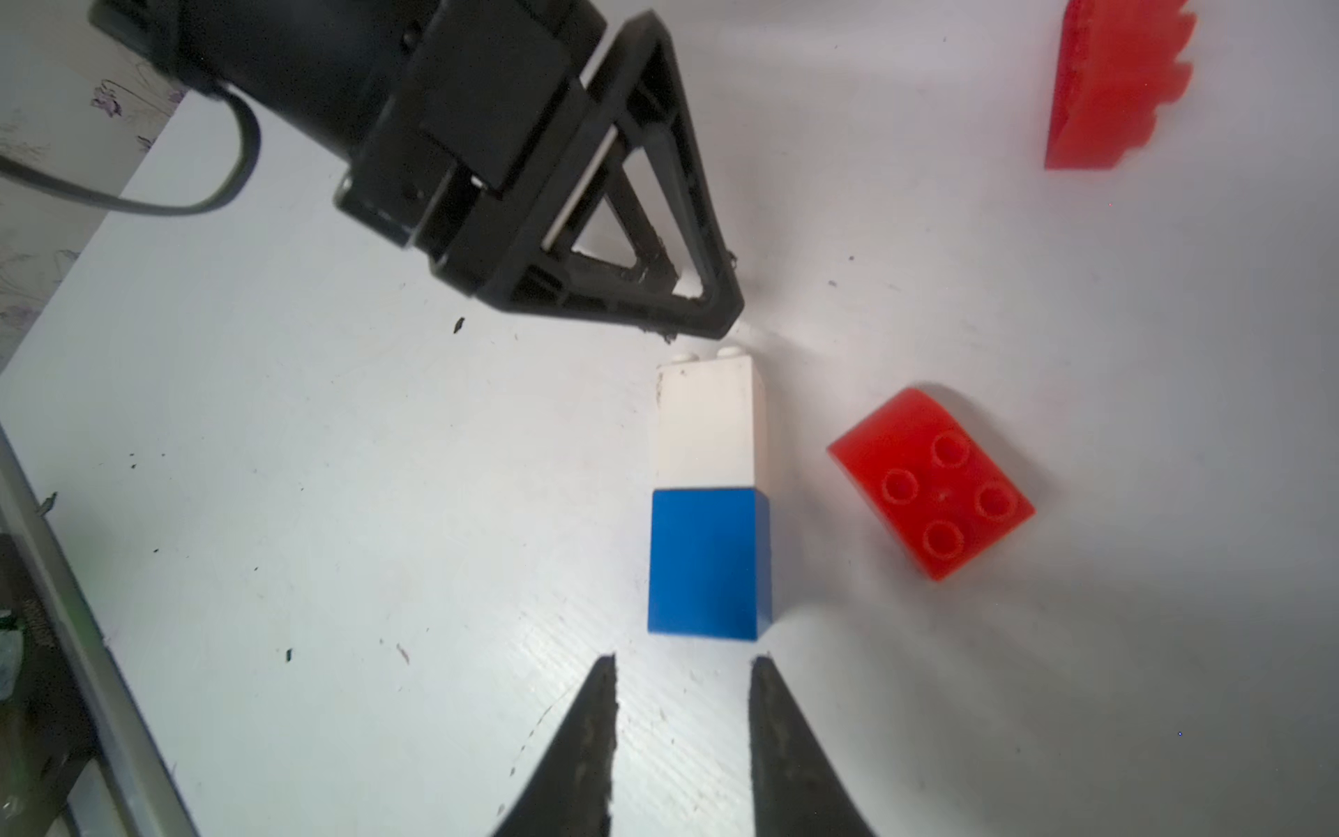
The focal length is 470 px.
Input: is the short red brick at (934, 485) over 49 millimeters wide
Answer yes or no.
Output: No.
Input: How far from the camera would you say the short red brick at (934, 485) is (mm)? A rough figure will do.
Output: Around 131 millimeters.
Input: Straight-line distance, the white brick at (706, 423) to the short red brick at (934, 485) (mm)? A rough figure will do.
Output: Around 67 millimeters.
